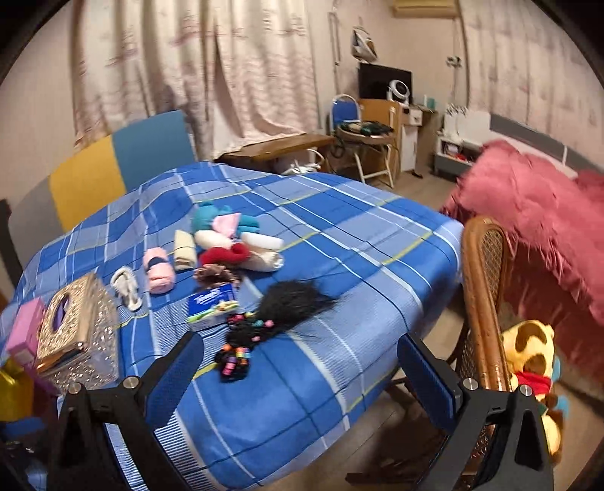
Compute the depth of the wicker chair at x=483, y=287 in camera coordinates.
A. 170 millimeters B. 87 millimeters
A.
What's the depth of the pink roll at x=159, y=270 in this frame?
A. 504 millimeters B. 347 millimeters
B.
Depth-wise, which is further back, the cream roll at x=184, y=249 or the black hairpiece at x=287, y=302?
A. the black hairpiece B. the cream roll
B.
Please compare the tissue packet at x=211, y=302 and the blue plaid cloth at x=340, y=242 and say which is nearer to the camera.
A. the blue plaid cloth B. the tissue packet
B.
